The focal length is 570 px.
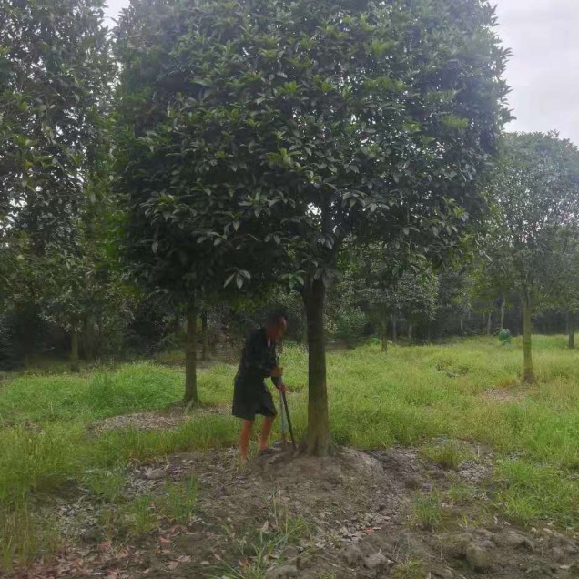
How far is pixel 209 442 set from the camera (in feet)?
23.7

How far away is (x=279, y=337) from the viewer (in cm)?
657

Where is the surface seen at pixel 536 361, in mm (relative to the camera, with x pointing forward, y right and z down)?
(15182, 6701, 1962)

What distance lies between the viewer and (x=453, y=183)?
204 inches

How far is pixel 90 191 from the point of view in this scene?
5144 millimetres

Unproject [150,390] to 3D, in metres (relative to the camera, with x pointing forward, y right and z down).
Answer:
(11.71, -2.85, 2.06)

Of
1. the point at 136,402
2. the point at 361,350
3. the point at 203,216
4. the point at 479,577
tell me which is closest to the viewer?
the point at 479,577

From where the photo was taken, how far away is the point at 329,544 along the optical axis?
14.1 feet

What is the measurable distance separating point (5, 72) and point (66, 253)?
180 cm

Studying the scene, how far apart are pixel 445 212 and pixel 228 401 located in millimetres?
7064

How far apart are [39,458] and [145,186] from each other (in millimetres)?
2797

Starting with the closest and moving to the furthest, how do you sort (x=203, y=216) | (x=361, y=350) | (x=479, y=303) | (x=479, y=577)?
1. (x=479, y=577)
2. (x=203, y=216)
3. (x=361, y=350)
4. (x=479, y=303)

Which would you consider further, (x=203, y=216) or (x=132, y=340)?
(x=132, y=340)

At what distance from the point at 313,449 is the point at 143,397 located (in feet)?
20.3

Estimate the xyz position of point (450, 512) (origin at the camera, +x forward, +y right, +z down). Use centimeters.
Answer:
(480, 137, 190)

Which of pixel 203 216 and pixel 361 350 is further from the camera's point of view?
pixel 361 350

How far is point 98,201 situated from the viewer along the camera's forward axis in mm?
5533

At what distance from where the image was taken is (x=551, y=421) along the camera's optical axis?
7.58 meters

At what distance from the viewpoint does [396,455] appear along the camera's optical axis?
21.8ft

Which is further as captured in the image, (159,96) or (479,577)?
(159,96)

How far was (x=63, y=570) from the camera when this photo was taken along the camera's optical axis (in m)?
3.92

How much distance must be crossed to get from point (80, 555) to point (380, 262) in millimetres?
3760

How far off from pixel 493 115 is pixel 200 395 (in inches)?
314
